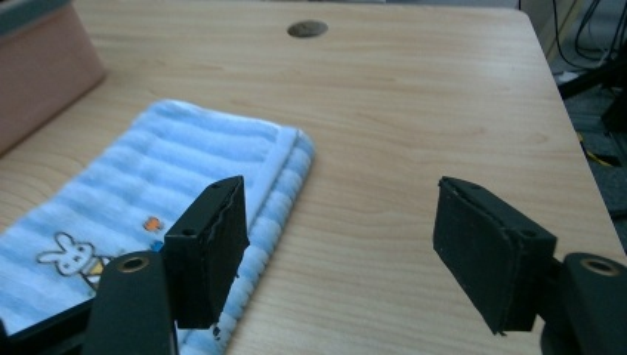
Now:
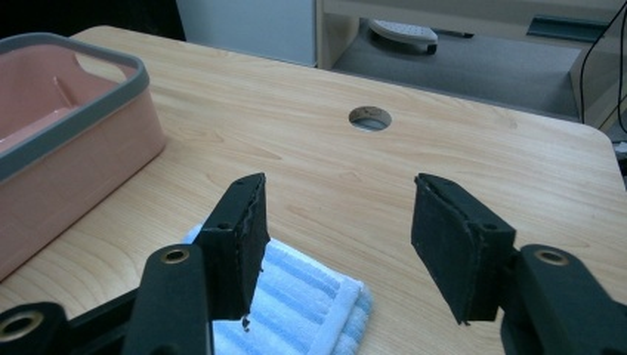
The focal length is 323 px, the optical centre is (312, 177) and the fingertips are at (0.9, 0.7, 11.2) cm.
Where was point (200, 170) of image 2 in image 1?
[144, 89]
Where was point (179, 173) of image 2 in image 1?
[124, 94]
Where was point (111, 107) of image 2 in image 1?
[32, 14]
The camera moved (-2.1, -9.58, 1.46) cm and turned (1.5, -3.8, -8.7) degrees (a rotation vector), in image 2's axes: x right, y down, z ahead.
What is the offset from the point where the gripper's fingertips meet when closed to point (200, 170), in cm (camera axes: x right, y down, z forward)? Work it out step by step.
Match in image 1: (144, 89)
Lens distortion: small
With the camera's turn undone = (144, 89) rotated by (-1.5, 3.8, 8.7) degrees = (185, 79)
Parallax in y = 79 - 170 = -91 px
Pixels from centre = 79 - 177 = -98 px
Depth = (focal length · move down - pixels from centre · move ahead) / parallax = (323 · (-9.58) - (-98) · 1.46) / (-91) = (-3094.34 - (-143.08)) / (-91) = -2951.26 / (-91) = 32.4 cm
Right of the camera = (x - centre x) · depth / focal length = (200 - 312) · 32.4 / 323 = -11.2 cm
Down from the camera = (y - centre y) · depth / focal length = (170 - 177) · 32.4 / 323 = -0.7 cm
From the fingertips = (right, down, depth) - fingertips = (-11.2, -0.7, 32.4) - (0.9, 0.7, 11.2) = (-12.1, -1.4, 21.2) cm
Between the fingers? no
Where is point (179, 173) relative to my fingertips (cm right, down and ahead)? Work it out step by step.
Match in image 1: (124, 94)
Lens distortion: small
With the camera's turn undone = (124, 94) rotated by (-1.5, 3.8, 8.7) degrees = (166, 81)
Parallax in y = 81 - 173 = -92 px
Pixels from centre = 81 - 177 = -96 px
Depth = (focal length · move down - pixels from centre · move ahead) / parallax = (323 · (-9.58) - (-96) · 1.46) / (-92) = (-3094.34 - (-140.16)) / (-92) = -2954.18 / (-92) = 32.1 cm
Right of the camera = (x - centre x) · depth / focal length = (179 - 312) · 32.1 / 323 = -13.2 cm
Down from the camera = (y - centre y) · depth / focal length = (173 - 177) · 32.1 / 323 = -0.4 cm
From the fingertips = (right, down, depth) - fingertips = (-13.2, -0.4, 32.1) - (0.9, 0.7, 11.2) = (-14.1, -1.1, 20.9) cm
Between the fingers? no
